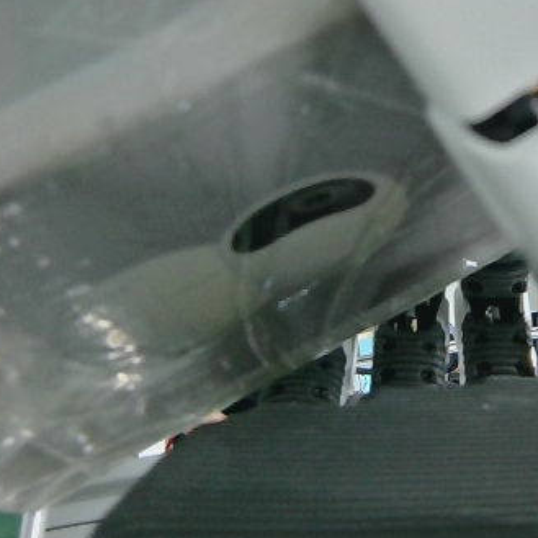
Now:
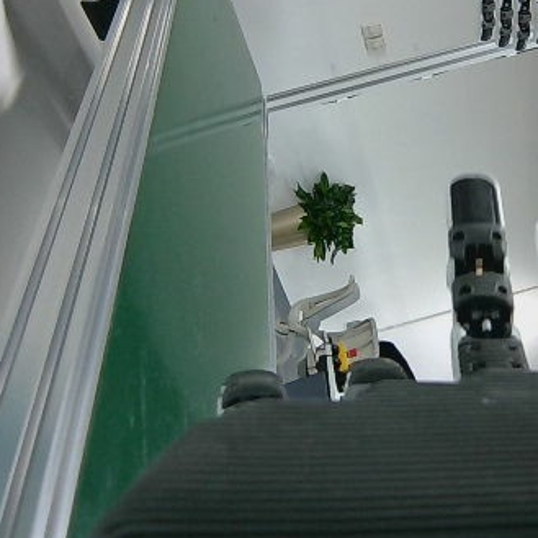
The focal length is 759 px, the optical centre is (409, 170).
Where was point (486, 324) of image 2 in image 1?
moved
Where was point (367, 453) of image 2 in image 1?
on the gripper
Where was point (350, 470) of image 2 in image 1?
on the gripper
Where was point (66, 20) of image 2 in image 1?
out of view
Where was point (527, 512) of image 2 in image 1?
on the gripper
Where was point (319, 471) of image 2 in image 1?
on the gripper
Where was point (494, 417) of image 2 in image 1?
on the gripper
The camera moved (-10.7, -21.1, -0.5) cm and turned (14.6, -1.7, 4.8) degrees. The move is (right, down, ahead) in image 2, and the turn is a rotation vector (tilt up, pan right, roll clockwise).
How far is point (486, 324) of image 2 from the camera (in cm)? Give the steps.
Match in image 1: it moved, so can't triangulate
Estimated depth ≈ 20.4 cm
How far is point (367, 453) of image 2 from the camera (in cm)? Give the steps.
Match in image 1: it moves with the camera, so can't triangulate
Estimated depth ≈ 8.2 cm
